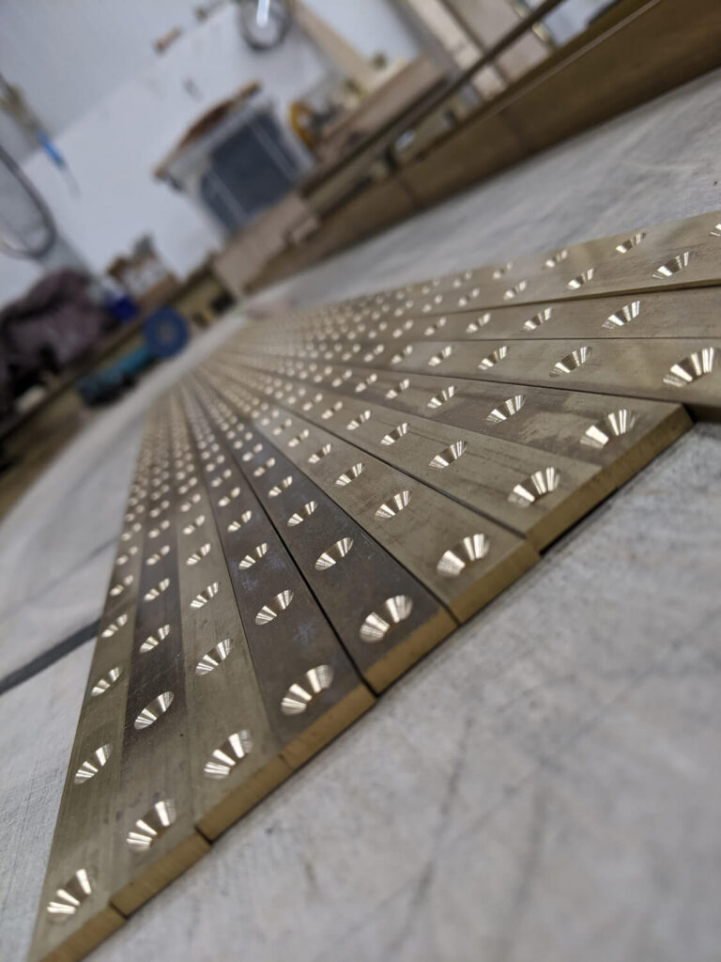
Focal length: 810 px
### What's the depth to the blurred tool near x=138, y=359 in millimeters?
1778

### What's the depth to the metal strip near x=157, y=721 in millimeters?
390

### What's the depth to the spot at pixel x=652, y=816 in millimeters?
312

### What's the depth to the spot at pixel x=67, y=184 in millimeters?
2297

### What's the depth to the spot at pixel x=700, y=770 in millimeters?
313

